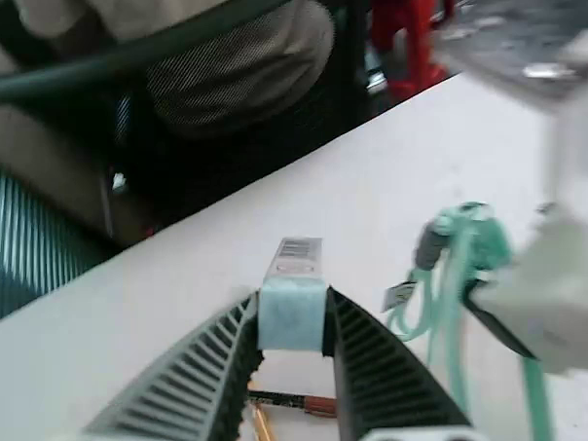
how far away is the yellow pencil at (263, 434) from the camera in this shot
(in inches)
15.5
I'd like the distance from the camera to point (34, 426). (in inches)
19.6
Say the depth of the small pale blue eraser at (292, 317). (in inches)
4.7
